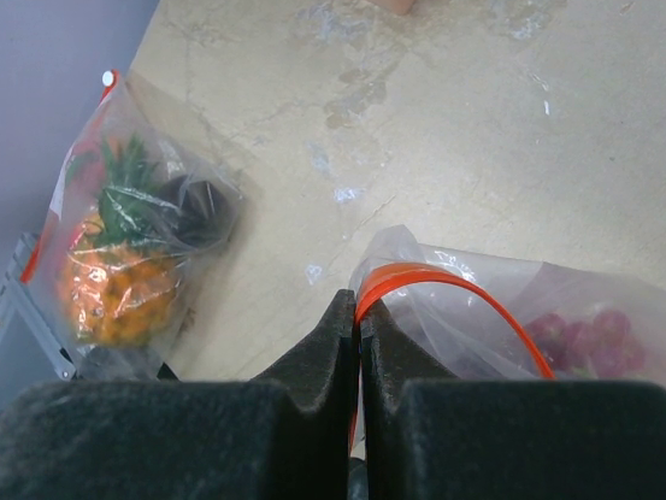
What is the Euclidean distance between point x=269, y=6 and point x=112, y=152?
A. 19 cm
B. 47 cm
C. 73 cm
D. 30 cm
A
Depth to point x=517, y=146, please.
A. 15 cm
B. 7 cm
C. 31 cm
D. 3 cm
C
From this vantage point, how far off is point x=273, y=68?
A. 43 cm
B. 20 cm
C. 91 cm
A
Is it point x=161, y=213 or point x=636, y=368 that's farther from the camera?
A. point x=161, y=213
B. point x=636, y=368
A
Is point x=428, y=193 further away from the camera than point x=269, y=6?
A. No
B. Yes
A
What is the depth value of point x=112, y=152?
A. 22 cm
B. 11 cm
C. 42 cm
C
